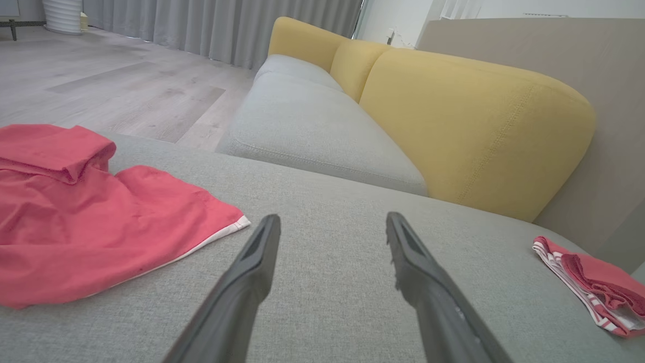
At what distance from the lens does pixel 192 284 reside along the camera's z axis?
8.47 inches

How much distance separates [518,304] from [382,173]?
0.430 meters

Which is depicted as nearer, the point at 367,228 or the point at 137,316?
the point at 137,316

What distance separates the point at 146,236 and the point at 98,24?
4.144m

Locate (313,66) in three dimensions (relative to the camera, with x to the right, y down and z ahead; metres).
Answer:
(-0.076, -0.986, 2.369)

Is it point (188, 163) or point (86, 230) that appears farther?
point (188, 163)

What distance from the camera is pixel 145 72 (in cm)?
209.0

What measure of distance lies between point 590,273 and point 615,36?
0.730 meters

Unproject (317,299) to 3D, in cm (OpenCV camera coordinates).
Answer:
(-0.5, 10.5, 23.3)

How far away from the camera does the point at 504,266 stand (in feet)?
1.181

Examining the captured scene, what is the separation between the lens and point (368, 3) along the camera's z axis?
3098 mm

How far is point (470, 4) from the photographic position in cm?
156.5

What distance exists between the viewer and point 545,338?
264 mm

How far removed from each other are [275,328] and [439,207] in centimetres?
40.2

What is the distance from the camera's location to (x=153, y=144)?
42.7cm

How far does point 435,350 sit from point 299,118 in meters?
0.752

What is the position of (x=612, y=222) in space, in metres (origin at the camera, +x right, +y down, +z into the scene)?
(0.709, 0.097, 0.596)

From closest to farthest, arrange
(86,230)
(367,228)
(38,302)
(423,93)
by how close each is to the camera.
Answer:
1. (38,302)
2. (86,230)
3. (367,228)
4. (423,93)

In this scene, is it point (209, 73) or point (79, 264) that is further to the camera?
point (209, 73)

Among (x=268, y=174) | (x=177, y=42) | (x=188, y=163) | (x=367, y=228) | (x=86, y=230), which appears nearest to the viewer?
(x=86, y=230)

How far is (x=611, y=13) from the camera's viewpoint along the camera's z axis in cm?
83.6

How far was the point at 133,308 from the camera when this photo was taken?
0.614 ft

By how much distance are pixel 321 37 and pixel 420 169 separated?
2.229 meters
